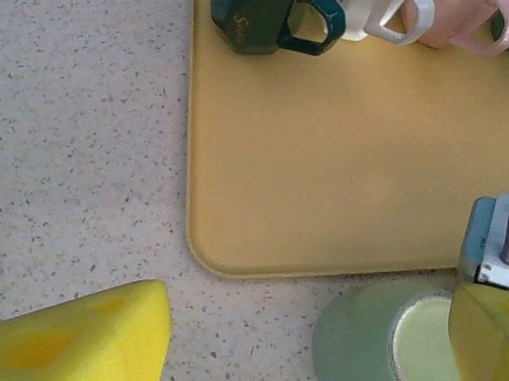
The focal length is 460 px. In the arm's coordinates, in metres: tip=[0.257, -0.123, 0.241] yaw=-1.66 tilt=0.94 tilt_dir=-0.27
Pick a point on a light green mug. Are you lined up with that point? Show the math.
Light green mug: pixel (414, 362)
Where the gripper would land if lowered vertically: (223, 340)
Error right in the image ~ 0.084 m
Error up in the image ~ -0.011 m
Image right, in the arm's axes = (cos(yaw), sin(yaw)) = (cos(-1.66), sin(-1.66)) = (-0.089, -0.996)
Image up, in the arm's axes = (-sin(yaw), cos(yaw)) = (0.996, -0.089)
Move = error right * image right + error up * image up = 0.084 * (-0.089, -0.996) + (-0.011) * (0.996, -0.089) = (-0.018, -0.083) m
Goal = tip + move = (0.257, -0.123) + (-0.018, -0.083) = (0.239, -0.206) m
Length of the move = sqrt((-0.018)**2 + (-0.083)**2) = 0.085 m
Lined up (within 0.02 m)? 0.085 >= 0.02, so no
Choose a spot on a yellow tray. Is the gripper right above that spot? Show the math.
Yellow tray: pixel (313, 152)
Where the gripper would land if lowered vertically: (223, 340)
Error right in the image ~ 0.059 m
Error up in the image ~ 0.138 m
Image right, in the arm's axes = (cos(yaw), sin(yaw)) = (cos(-1.66), sin(-1.66)) = (-0.089, -0.996)
Image up, in the arm's axes = (-sin(yaw), cos(yaw)) = (0.996, -0.089)
Move = error right * image right + error up * image up = 0.059 * (-0.089, -0.996) + 0.138 * (0.996, -0.089) = (0.132, -0.071) m
Goal = tip + move = (0.257, -0.123) + (0.132, -0.071) = (0.389, -0.194) m
Length of the move = sqrt(0.132**2 + (-0.071)**2) = 0.150 m
Lined up (within 0.02 m)? 0.150 >= 0.02, so no
